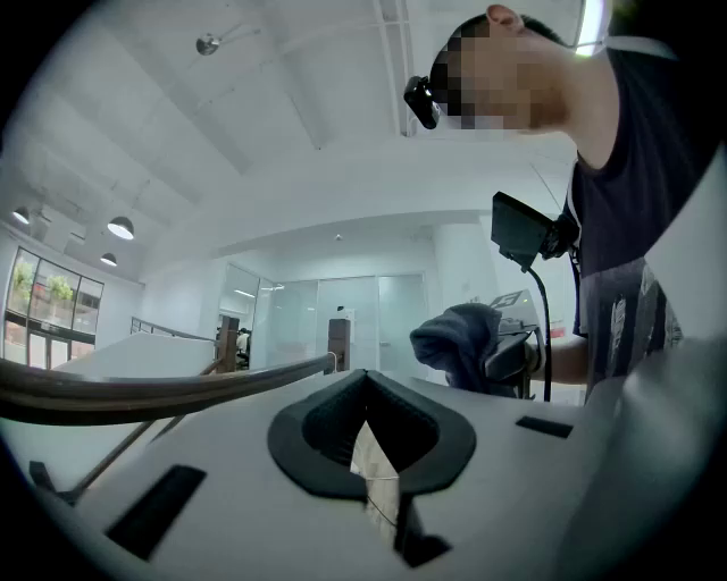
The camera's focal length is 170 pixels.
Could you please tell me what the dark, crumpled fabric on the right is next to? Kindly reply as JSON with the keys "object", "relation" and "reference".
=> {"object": "dark crumpled fabric", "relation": "next to", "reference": "person in a dark top"}
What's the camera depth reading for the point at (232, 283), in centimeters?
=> It's roughly 278 centimetres from the lens.
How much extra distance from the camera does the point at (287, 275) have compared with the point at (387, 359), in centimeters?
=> 86 centimetres.
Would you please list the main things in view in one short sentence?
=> I can see a black gripper, a person wearing a head-mounted device, a dark cloth, a flat dark device on a stand, railings, hanging lamps, glass panels and windows.
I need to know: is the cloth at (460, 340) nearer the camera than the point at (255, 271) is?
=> yes
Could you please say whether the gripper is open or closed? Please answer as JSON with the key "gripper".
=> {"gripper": "closed"}
